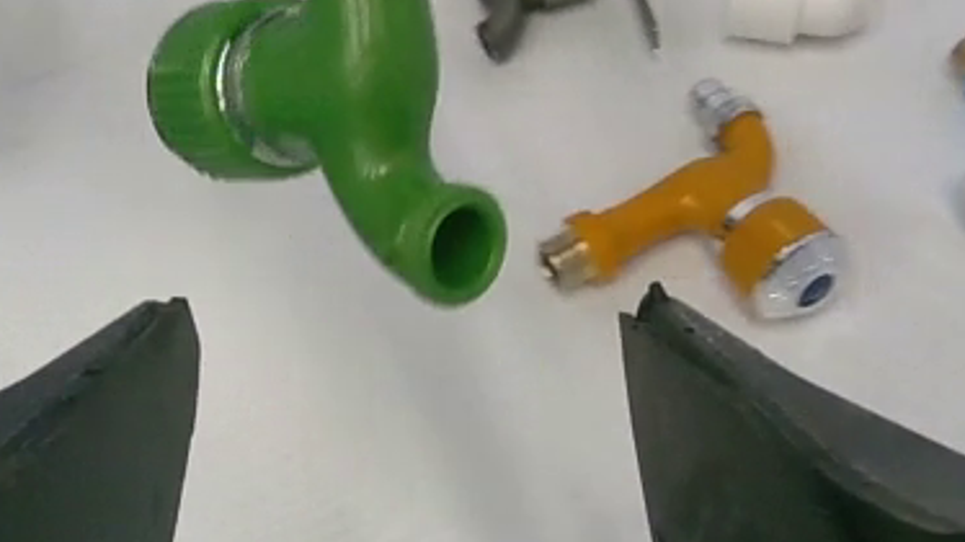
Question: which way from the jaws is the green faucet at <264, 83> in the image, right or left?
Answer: left

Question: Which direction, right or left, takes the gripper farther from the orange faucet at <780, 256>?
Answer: left

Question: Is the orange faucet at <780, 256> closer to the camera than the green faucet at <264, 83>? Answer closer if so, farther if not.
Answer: farther

